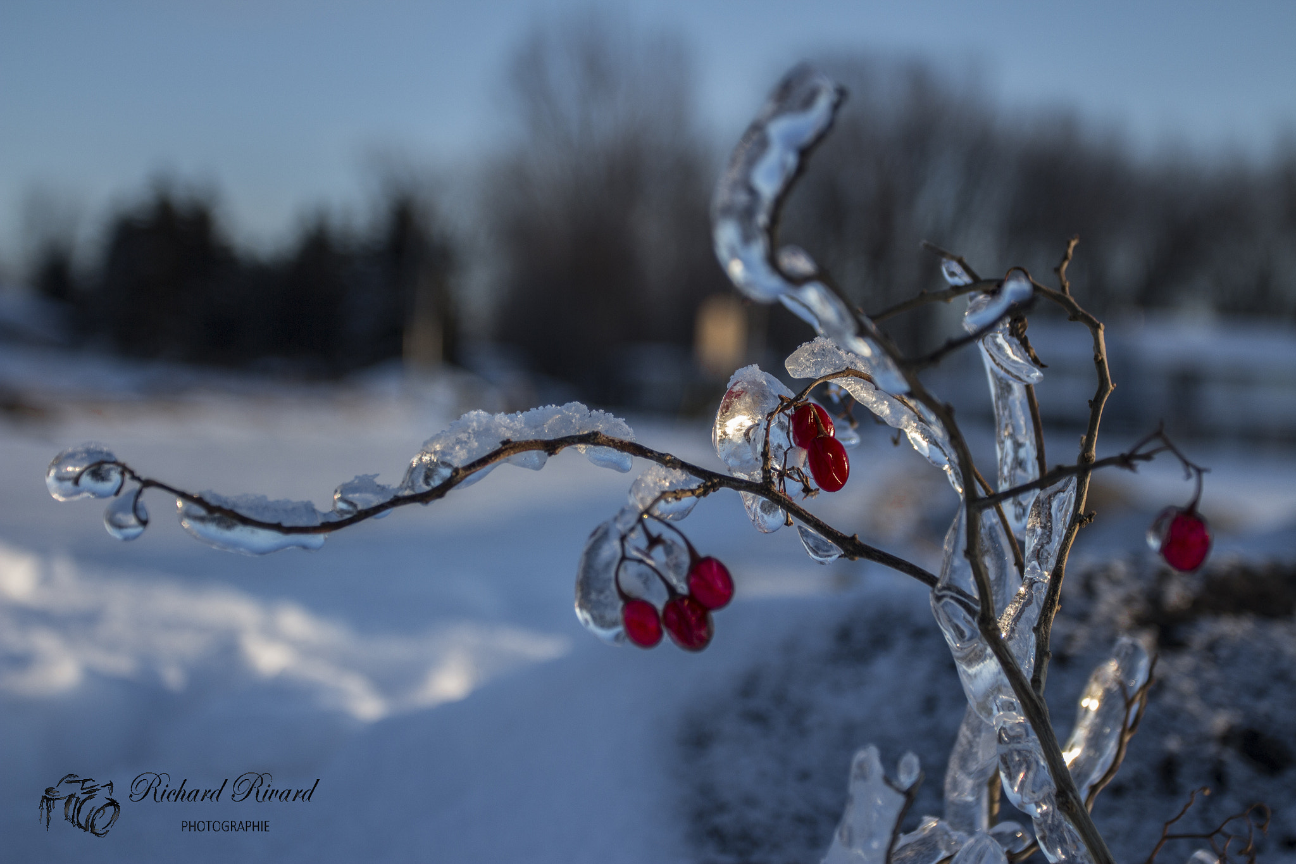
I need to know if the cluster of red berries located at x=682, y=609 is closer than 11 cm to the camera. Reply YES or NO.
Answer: NO
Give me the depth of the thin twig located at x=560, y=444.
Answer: 18.9 cm
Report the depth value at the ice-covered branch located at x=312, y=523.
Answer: 18.4 cm
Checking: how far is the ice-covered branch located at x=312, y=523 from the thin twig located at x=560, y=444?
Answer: 4.8 cm
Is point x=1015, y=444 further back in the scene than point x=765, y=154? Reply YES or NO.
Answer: YES
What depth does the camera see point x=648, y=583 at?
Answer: 20.4 cm
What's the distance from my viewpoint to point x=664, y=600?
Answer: 20.4 cm
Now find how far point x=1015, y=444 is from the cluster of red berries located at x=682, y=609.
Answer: 8.5 cm
